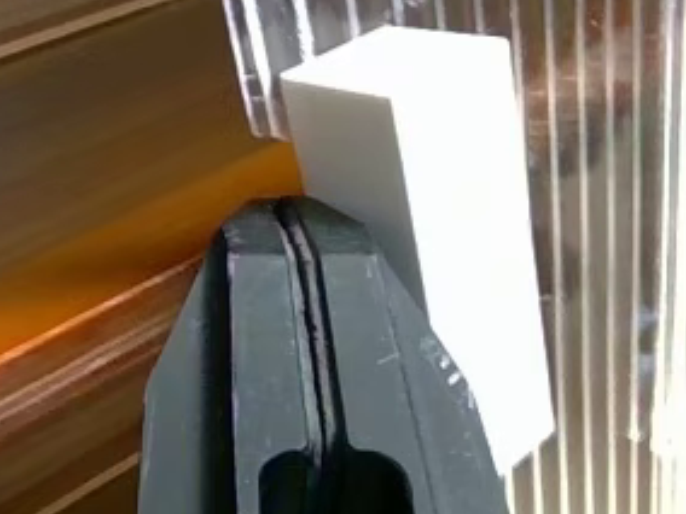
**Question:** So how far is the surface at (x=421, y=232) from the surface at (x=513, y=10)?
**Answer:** 5.3 cm.

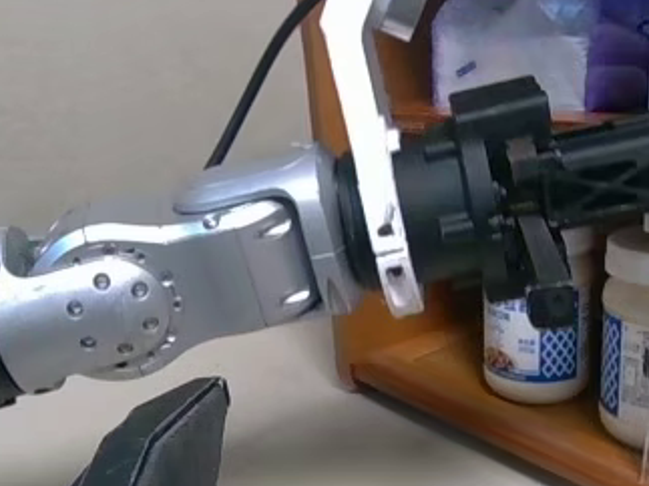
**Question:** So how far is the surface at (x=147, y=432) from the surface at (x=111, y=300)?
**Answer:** 15.6 cm.

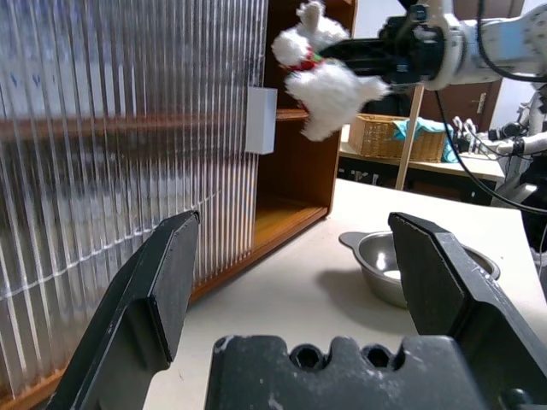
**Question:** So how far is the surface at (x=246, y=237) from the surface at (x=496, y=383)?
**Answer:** 30.4 cm.

